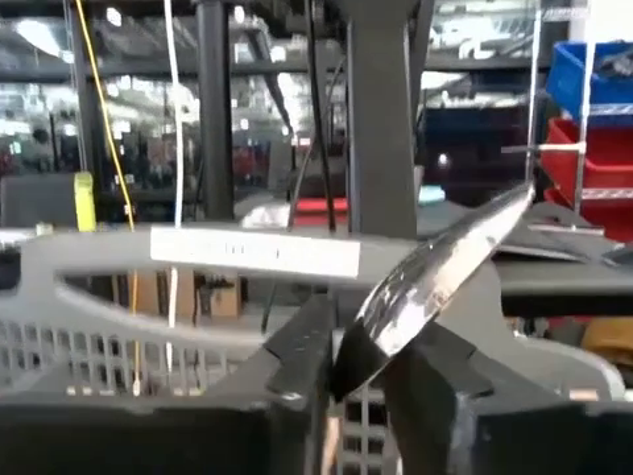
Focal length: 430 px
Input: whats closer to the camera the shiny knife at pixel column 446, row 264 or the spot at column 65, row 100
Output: shiny knife at pixel column 446, row 264
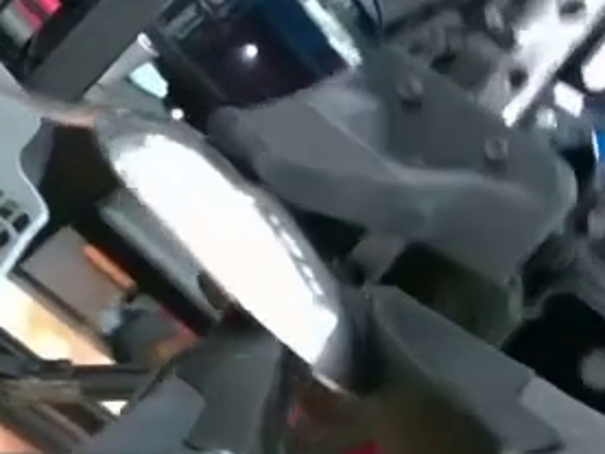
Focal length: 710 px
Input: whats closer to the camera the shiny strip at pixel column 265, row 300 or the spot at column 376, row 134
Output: shiny strip at pixel column 265, row 300
